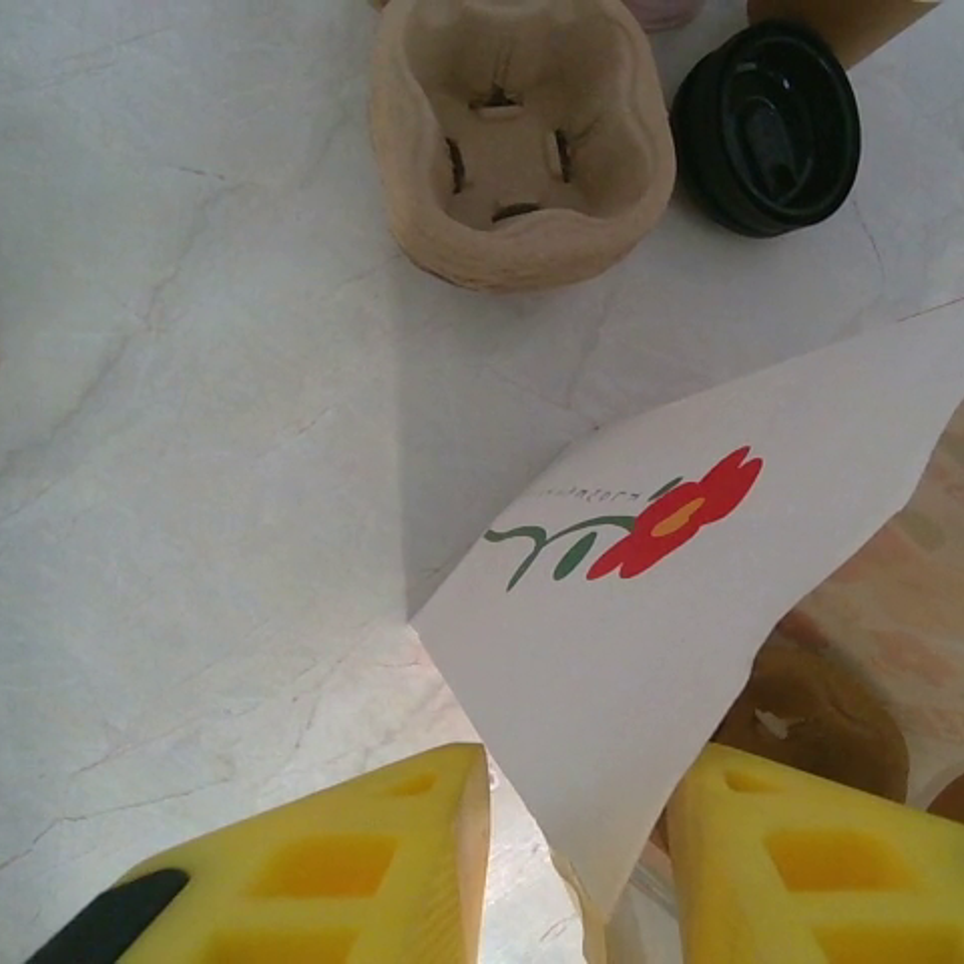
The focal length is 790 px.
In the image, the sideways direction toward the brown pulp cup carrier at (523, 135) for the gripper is left.
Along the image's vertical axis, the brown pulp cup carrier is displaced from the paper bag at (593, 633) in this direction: up.
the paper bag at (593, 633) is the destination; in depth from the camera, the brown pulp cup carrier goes closer
